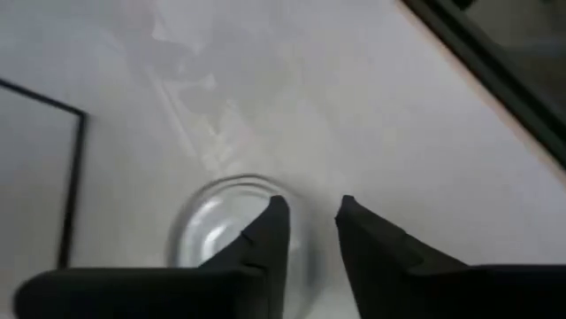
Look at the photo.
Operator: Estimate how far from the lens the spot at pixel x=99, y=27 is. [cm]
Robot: Around 27.1 cm.
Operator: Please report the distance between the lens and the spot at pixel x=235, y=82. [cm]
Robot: Around 21.3 cm.
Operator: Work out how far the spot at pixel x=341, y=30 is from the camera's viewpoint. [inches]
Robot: Around 7.8 in.
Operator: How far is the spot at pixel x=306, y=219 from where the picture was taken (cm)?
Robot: Around 17.4 cm.
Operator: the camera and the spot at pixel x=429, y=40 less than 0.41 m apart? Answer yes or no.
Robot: Yes.
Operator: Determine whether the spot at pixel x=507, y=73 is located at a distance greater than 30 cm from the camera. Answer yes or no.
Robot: No.
